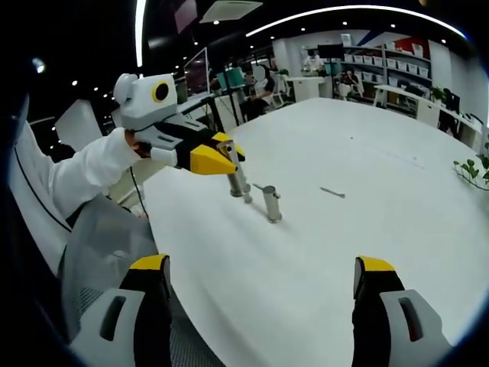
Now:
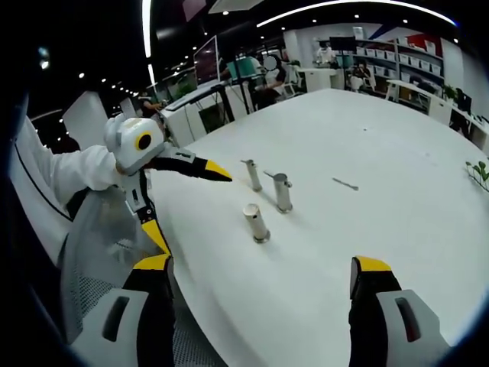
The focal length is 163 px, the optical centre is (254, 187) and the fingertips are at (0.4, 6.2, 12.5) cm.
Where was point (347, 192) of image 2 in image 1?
[335, 200]
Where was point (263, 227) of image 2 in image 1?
[255, 236]
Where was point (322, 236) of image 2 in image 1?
[311, 243]
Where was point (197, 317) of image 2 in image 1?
[195, 321]
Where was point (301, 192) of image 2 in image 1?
[290, 202]
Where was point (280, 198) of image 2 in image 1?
[270, 209]
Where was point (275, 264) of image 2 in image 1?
[268, 271]
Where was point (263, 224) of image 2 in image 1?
[255, 233]
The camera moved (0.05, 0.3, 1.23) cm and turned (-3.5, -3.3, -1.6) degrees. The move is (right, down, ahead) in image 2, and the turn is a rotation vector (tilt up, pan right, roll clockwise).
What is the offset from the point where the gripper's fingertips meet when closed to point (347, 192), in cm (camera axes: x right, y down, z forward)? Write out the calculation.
In image 1: (335, 200)
Lens distortion: too large to triangulate
Estimated depth ≈ 24.8 cm
Right of the camera ≈ 16.1 cm
Down from the camera ≈ 0.9 cm
Offset = (right, down, depth) - fingertips = (16.1, 0.9, 24.8) - (0.4, 6.2, 12.5) = (15.7, -5.3, 12.3) cm
Between the fingers? no
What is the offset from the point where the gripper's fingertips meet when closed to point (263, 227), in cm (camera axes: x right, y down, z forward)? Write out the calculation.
In image 1: (255, 236)
Lens distortion: small
Without the rotation = (255, 236) rotated by (3.5, 3.3, 1.6) degrees = (263, 226)
Shift in y = 226 - 227 = -1 px, too small to triangulate
Estimated depth ≈ 20.9 cm
Right of the camera = (x - centre x) × depth / focal length = (263 - 254) × 20.9 / 163 = 1.2 cm
Down from the camera = (y - centre y) × depth / focal length = (227 - 187) × 20.9 / 163 = 5.1 cm
Offset = (right, down, depth) - fingertips = (1.2, 5.1, 20.9) - (0.4, 6.2, 12.5) = (0.8, -1.1, 8.4) cm
Between the fingers? no
